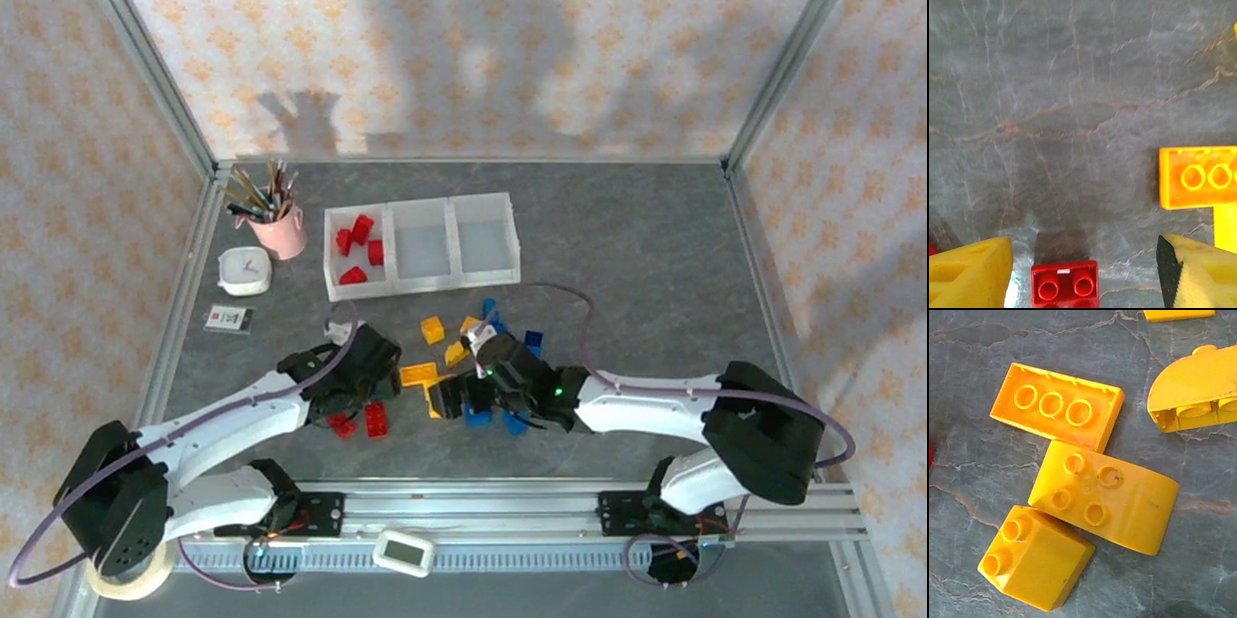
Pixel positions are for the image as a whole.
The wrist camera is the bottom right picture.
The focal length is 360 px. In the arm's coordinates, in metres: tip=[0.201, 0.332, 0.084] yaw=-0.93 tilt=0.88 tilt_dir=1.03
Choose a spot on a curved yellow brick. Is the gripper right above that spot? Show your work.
Curved yellow brick: at (1106, 496)
Spot straight below the gripper: (1130, 559)
Offset right in the image ≈ -0.002 m
Offset up in the image ≈ 0.024 m
Image right, in the arm's axes = (cos(yaw), sin(yaw)) = (cos(-0.93), sin(-0.93)) = (0.598, -0.802)
Image up, in the arm's axes = (-sin(yaw), cos(yaw)) = (0.802, 0.598)
Move = offset right · image right + offset up · image up = -0.002 · (0.598, -0.802) + 0.024 · (0.802, 0.598) = (0.018, 0.016) m
Target = tip + move = (0.201, 0.332) + (0.018, 0.016) = (0.219, 0.348) m
Distance to move = √(0.018² + 0.016²) = 0.024 m
Lined up (within 0.02 m)? 0.024 ≥ 0.02, so no
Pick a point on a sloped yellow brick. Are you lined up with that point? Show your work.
Sloped yellow brick: at (1035, 555)
Spot straight below the gripper: (1130, 559)
Offset right in the image ≈ -0.031 m
Offset up in the image ≈ 0.002 m
Image right, in the arm's axes = (cos(yaw), sin(yaw)) = (cos(-0.93), sin(-0.93)) = (0.598, -0.802)
Image up, in the arm's axes = (-sin(yaw), cos(yaw)) = (0.802, 0.598)
Move = offset right · image right + offset up · image up = -0.031 · (0.598, -0.802) + 0.002 · (0.802, 0.598) = (-0.017, 0.026) m
Target = tip + move = (0.201, 0.332) + (-0.017, 0.026) = (0.184, 0.358) m
Distance to move = √((-0.017)² + 0.026²) = 0.031 m
Lined up (within 0.02 m)? 0.031 ≥ 0.02, so no
